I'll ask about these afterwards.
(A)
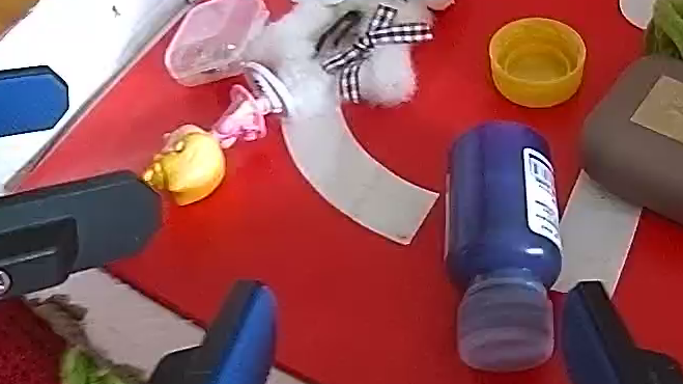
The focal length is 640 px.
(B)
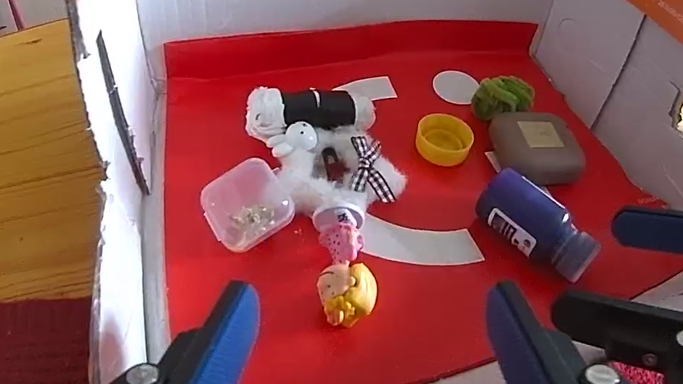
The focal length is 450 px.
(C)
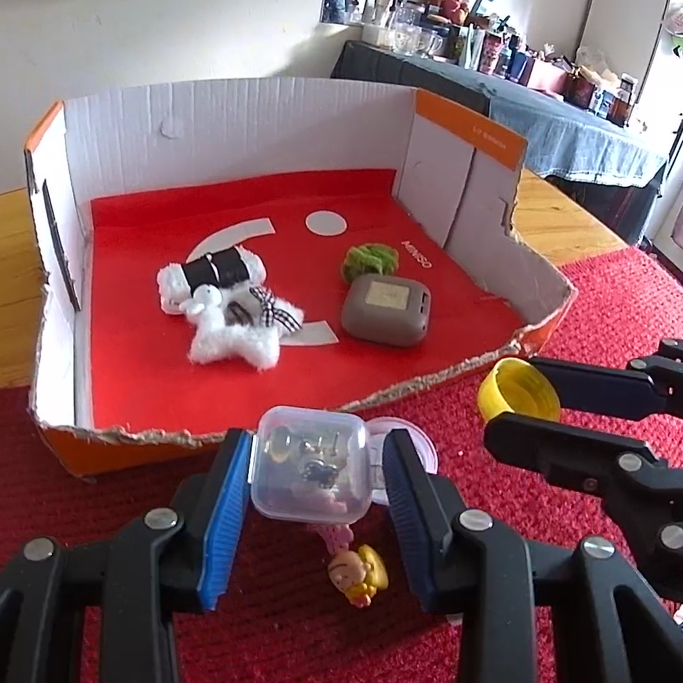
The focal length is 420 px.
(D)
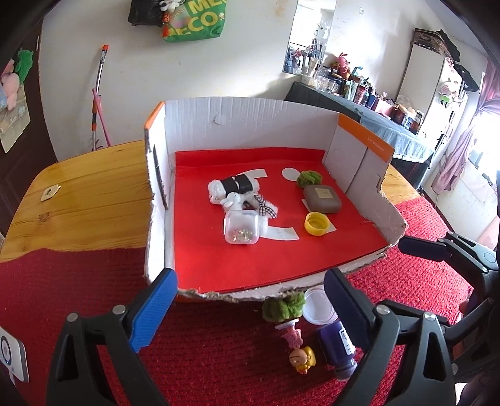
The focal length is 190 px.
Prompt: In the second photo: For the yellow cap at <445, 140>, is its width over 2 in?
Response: Nope.

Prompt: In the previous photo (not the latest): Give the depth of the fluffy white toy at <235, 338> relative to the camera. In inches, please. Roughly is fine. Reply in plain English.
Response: 8 in, roughly.

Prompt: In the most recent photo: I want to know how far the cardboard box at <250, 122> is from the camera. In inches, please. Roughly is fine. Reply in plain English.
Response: About 10 in.

